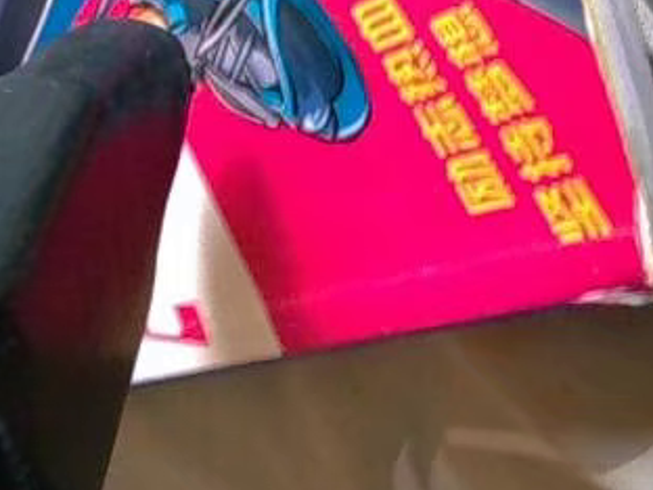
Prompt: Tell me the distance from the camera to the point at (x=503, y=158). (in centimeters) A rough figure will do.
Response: ~9 cm

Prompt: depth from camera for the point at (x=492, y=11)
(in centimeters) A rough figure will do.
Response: ~9 cm

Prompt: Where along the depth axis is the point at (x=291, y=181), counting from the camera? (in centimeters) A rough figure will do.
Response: ~10 cm

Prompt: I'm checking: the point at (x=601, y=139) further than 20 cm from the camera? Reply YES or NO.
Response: NO

